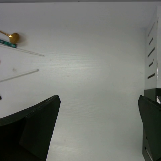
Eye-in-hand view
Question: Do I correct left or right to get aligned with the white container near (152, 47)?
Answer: right

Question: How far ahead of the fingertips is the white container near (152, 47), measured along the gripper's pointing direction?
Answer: 19.8 cm

